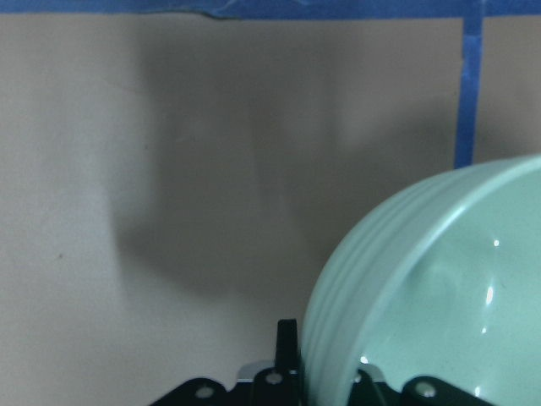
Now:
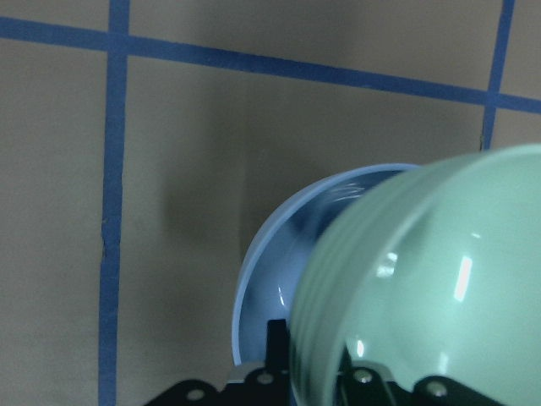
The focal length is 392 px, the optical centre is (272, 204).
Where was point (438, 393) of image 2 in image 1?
on the gripper
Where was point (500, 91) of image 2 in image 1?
out of view
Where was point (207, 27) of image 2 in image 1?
out of view
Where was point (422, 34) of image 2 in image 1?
out of view
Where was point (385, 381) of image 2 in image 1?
on the gripper
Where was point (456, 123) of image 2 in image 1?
out of view
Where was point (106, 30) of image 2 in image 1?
out of view
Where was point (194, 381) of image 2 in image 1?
on the gripper
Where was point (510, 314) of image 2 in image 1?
out of view
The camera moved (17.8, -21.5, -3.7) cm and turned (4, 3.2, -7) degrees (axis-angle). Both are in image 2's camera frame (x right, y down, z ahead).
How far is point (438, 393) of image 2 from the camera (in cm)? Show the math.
Same point in image 1: it moves with the camera, so can't triangulate
Depth ≈ 10.5 cm
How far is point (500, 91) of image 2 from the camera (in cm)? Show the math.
Same point in image 1: out of view, so can't triangulate
Depth ≈ 26.8 cm
